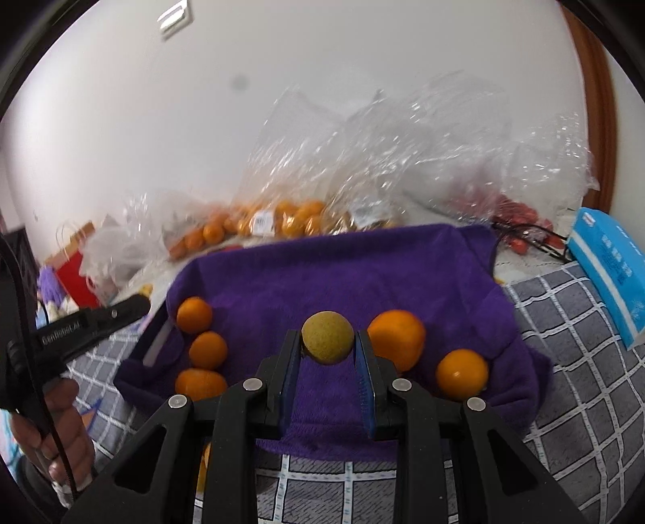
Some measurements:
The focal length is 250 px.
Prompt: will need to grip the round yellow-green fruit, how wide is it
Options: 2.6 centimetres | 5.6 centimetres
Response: 2.6 centimetres

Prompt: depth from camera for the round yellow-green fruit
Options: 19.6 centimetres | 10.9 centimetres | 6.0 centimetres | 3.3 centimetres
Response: 10.9 centimetres

